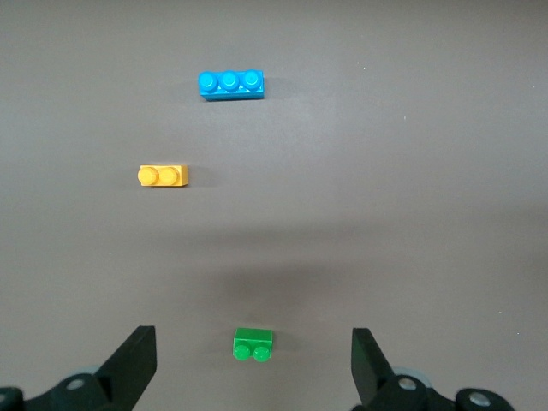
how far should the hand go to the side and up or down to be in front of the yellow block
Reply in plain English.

About 17.4 cm left and 8.3 cm up.

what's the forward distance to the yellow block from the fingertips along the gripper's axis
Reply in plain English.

Estimated 33.4 cm.

